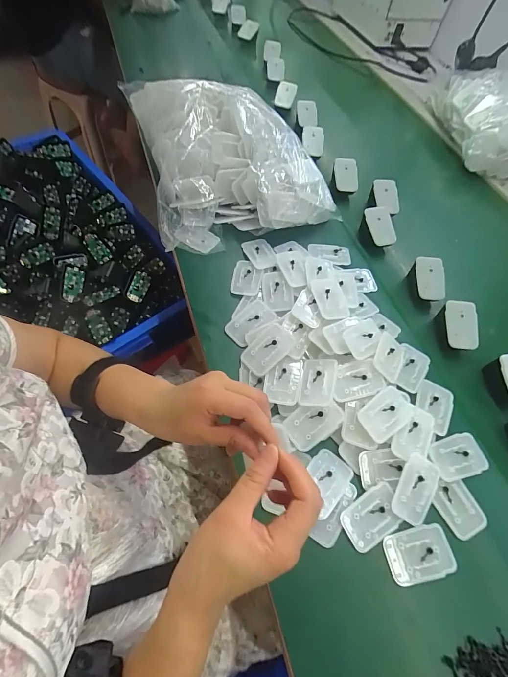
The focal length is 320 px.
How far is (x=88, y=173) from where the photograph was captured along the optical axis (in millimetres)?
709

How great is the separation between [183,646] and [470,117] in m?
0.91

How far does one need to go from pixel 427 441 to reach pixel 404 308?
22.8 centimetres

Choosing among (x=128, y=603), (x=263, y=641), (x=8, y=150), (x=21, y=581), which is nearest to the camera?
(x=21, y=581)

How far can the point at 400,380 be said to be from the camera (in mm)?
409

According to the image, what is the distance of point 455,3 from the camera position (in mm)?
780

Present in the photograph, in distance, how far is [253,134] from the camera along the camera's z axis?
470 millimetres

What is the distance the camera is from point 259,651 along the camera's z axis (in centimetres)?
37.6

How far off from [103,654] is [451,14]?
1.34m

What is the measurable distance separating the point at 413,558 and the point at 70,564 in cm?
31.7

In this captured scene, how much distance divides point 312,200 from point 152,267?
0.33 metres

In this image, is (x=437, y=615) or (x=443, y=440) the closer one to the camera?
(x=437, y=615)

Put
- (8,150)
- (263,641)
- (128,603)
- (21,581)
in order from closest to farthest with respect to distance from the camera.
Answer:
(21,581), (128,603), (263,641), (8,150)

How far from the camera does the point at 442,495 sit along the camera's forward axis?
35.4 centimetres

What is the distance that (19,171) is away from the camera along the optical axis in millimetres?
646

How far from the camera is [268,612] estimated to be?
38.1cm

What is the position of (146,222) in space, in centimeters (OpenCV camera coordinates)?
(-22.2, -23.9, 65.5)

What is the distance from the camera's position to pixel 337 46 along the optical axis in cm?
82.2

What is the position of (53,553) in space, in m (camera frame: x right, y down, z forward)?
(-0.137, 0.147, 0.215)

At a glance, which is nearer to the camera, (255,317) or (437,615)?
(437,615)

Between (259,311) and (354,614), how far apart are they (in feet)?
1.14

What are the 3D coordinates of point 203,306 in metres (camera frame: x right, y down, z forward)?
(-0.074, -0.046, 0.462)
